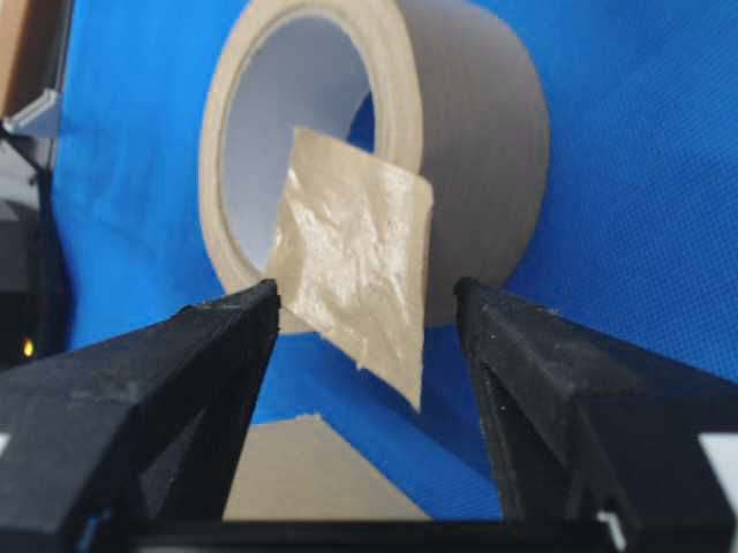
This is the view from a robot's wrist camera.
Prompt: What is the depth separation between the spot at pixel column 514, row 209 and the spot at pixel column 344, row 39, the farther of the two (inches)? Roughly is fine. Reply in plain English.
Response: Something like 1 inch.

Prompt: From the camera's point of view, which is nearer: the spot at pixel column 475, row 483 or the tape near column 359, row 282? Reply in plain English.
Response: Going with the tape near column 359, row 282.

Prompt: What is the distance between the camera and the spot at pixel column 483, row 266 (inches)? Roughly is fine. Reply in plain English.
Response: I'd say 8 inches.

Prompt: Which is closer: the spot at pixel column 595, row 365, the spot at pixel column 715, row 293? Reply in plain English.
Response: The spot at pixel column 595, row 365 is nearer.

